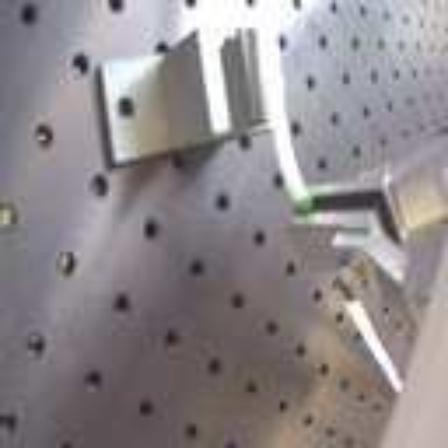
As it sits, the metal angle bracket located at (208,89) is 0.029m tall.
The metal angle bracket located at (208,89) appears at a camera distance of 0.122m.
